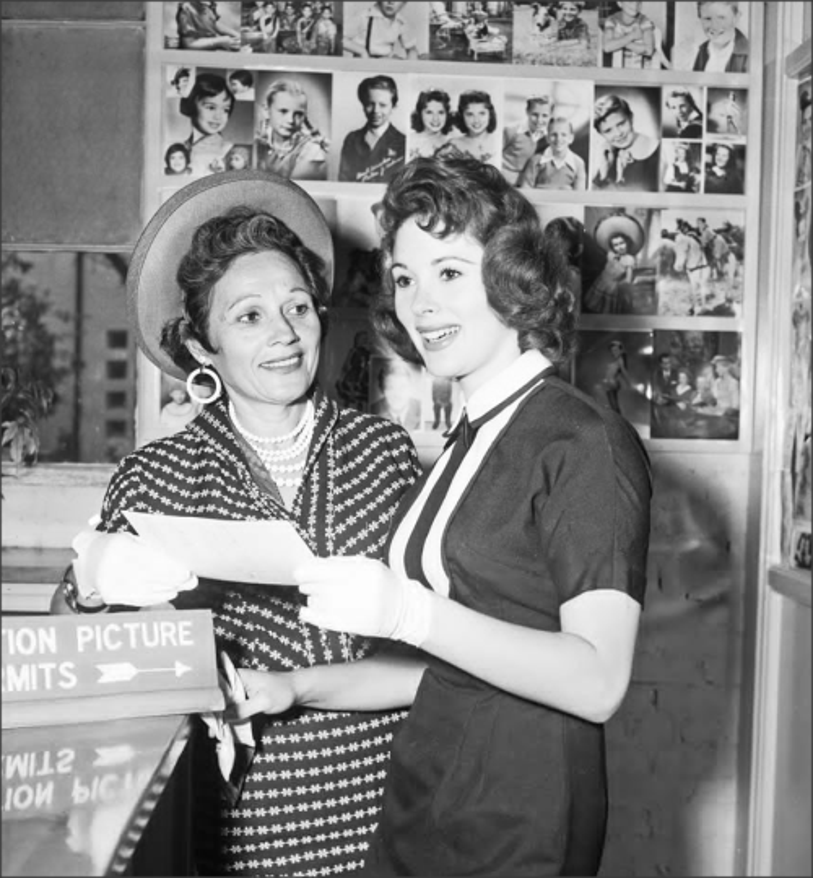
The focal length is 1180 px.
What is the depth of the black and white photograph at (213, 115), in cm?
307.8
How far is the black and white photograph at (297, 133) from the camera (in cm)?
309.4
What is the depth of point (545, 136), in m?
3.127
